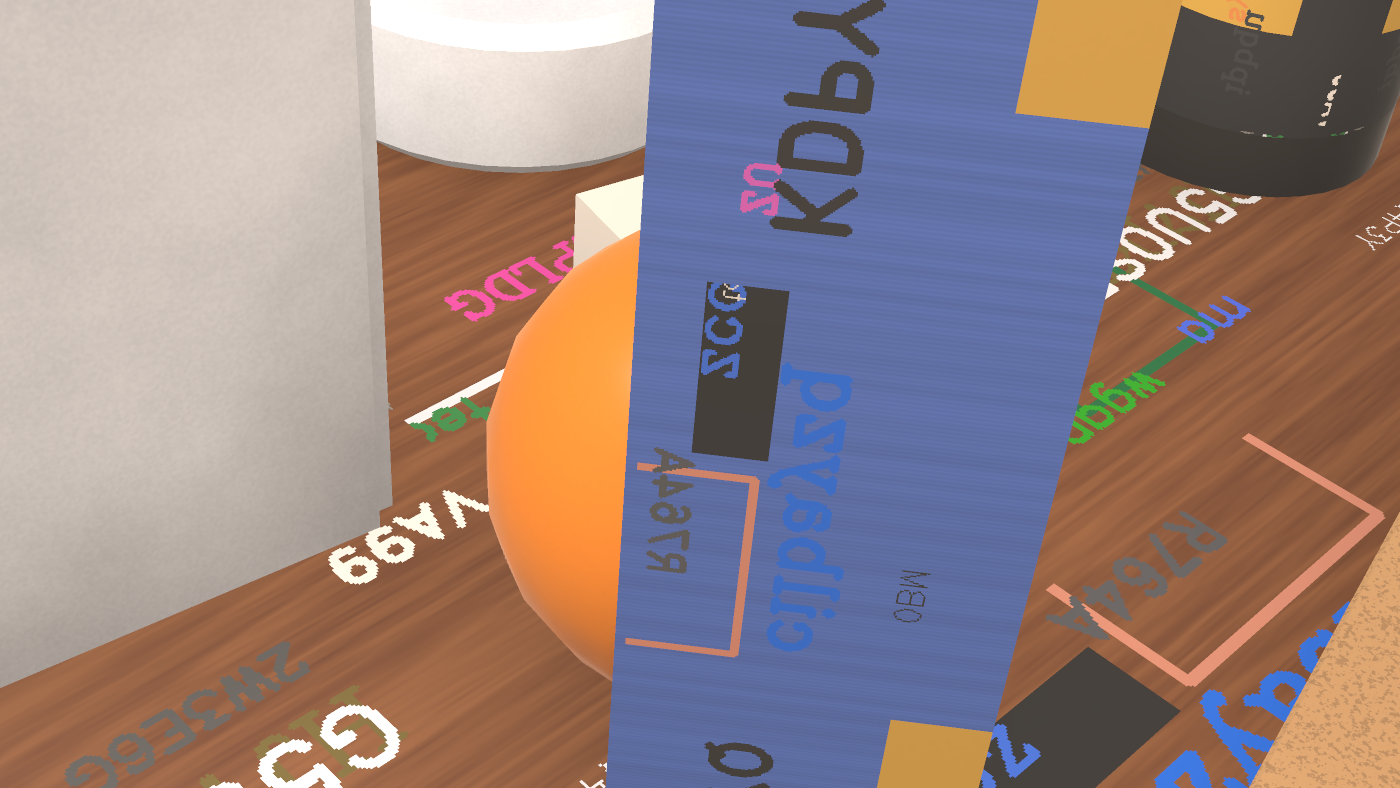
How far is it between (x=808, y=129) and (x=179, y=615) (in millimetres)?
181

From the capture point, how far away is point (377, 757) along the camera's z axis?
0.27m

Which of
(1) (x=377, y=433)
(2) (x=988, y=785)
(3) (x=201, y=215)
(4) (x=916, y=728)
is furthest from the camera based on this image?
(1) (x=377, y=433)

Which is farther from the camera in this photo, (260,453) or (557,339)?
(260,453)

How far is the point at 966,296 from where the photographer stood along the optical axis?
0.15m

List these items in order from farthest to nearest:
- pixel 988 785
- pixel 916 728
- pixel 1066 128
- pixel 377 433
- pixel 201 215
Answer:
pixel 377 433 > pixel 988 785 > pixel 201 215 > pixel 916 728 > pixel 1066 128

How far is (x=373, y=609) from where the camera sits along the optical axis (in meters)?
0.30

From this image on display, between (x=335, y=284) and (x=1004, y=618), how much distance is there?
0.438ft

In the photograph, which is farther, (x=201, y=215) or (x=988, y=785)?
(x=988, y=785)

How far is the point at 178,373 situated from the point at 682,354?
128 millimetres

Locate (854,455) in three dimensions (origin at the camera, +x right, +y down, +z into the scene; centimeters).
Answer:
(1.4, 0.5, 16.6)

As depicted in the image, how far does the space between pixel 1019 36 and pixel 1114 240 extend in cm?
2.0

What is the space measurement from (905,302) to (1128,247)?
9.74 inches

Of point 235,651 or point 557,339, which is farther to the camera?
point 235,651

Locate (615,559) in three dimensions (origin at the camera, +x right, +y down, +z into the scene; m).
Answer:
(-0.011, 0.022, 0.246)

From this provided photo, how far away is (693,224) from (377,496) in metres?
0.17

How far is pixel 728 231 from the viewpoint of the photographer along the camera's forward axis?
152 mm

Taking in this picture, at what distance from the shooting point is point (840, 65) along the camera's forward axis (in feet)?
0.47

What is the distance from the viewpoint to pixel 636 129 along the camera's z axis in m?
0.40

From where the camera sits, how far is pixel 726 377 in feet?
0.53

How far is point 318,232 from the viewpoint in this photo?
0.879ft

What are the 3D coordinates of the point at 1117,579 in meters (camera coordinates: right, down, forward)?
(0.070, 0.031, 0.314)

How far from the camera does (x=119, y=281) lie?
25.2 centimetres
